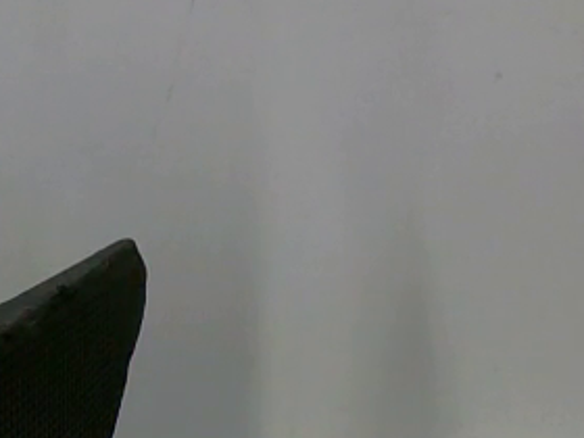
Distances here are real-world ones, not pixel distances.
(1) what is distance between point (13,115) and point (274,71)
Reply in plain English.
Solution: About 9.1 centimetres, straight-line.
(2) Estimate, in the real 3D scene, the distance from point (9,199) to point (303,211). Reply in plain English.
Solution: That's roughly 9.7 centimetres.
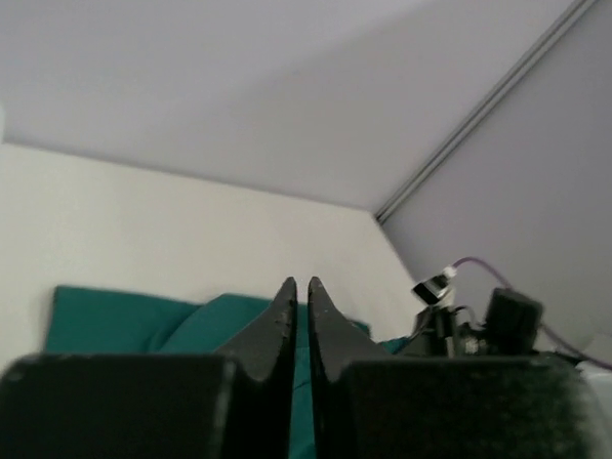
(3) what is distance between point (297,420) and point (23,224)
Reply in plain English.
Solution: About 59.0 centimetres, straight-line.
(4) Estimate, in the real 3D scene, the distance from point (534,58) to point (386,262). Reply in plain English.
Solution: That's roughly 58.0 centimetres.
